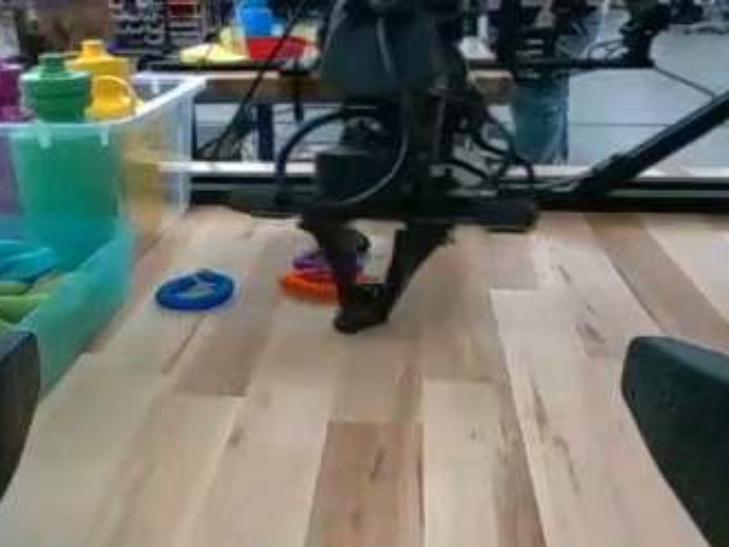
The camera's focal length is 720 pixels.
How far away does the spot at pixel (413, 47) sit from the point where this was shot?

About 449mm

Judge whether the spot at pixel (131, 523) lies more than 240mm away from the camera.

Yes

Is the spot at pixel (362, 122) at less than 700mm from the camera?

Yes

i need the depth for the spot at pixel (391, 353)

About 500mm

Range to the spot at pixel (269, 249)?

About 662mm

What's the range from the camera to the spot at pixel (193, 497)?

About 359mm

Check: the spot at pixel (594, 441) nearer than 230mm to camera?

No

